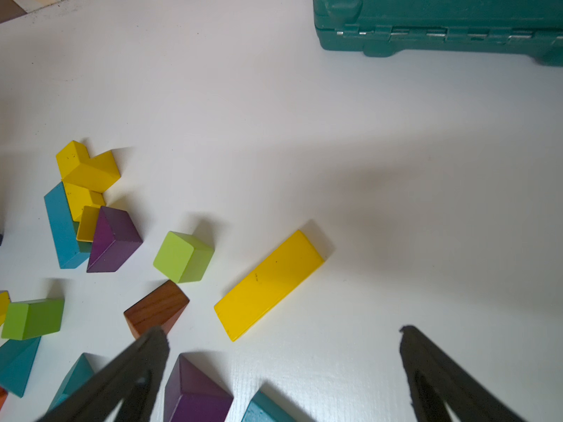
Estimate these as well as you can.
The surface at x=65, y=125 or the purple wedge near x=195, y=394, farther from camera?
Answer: The surface at x=65, y=125
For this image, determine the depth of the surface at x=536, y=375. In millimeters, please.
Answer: Around 146 millimetres
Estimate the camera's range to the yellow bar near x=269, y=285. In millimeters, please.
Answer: Around 181 millimetres
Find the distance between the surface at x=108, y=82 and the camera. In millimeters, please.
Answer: Around 303 millimetres
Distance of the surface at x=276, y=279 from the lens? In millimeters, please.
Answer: Around 181 millimetres
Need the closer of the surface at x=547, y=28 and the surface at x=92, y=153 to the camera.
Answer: The surface at x=547, y=28
